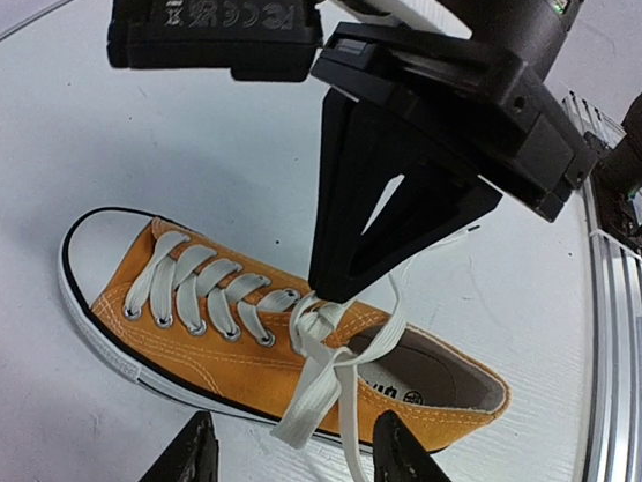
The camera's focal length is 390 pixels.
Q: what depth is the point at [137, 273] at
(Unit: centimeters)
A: 18.1 centimeters.
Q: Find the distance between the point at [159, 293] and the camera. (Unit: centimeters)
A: 17.6 centimeters.
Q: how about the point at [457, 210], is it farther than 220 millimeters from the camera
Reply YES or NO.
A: NO.
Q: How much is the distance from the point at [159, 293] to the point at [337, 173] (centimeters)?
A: 10.5 centimeters.
